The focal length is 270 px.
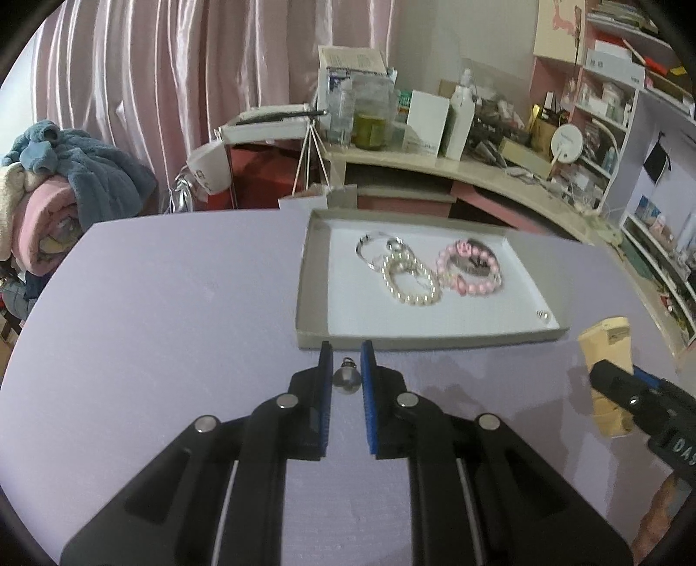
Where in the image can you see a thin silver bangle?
(370, 250)

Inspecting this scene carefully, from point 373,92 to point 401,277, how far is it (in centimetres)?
56.8

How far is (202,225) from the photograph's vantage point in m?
0.335

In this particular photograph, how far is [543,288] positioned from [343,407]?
318 millimetres

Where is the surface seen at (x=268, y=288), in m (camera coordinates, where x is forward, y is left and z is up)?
(0.264, 0.080, -0.004)

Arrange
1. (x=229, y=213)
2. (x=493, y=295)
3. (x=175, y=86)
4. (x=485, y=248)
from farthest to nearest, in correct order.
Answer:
(x=175, y=86)
(x=229, y=213)
(x=485, y=248)
(x=493, y=295)

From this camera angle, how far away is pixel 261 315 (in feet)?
0.789

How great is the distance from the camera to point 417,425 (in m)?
0.067

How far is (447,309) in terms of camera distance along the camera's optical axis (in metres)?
0.265

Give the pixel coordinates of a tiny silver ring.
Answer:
(542,315)

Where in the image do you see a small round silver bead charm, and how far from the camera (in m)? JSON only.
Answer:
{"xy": [347, 379], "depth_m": 0.111}

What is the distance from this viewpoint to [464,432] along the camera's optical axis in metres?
0.067

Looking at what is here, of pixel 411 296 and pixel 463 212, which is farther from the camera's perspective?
pixel 463 212

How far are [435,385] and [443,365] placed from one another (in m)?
0.022

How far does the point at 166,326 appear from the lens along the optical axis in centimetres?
21.7

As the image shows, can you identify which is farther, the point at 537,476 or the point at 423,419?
the point at 423,419

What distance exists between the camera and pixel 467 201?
703mm

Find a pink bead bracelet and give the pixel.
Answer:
(472, 268)

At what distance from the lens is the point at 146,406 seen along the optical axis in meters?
0.159

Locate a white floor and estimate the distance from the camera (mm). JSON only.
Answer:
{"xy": [363, 308], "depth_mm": 256}

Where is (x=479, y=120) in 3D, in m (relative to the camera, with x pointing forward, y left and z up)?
(0.765, -0.489, 0.608)

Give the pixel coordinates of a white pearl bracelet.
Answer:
(411, 279)

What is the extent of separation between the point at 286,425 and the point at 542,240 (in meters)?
0.526
